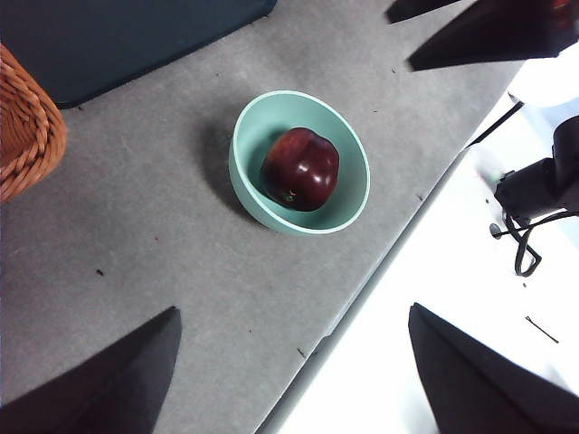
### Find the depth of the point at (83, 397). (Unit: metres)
0.076 metres

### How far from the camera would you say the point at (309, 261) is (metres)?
0.352 metres

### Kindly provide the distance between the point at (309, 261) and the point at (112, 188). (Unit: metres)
0.165 metres

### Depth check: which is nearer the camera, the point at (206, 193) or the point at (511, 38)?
the point at (511, 38)

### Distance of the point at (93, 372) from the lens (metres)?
0.085 metres

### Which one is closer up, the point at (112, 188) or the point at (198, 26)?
the point at (112, 188)

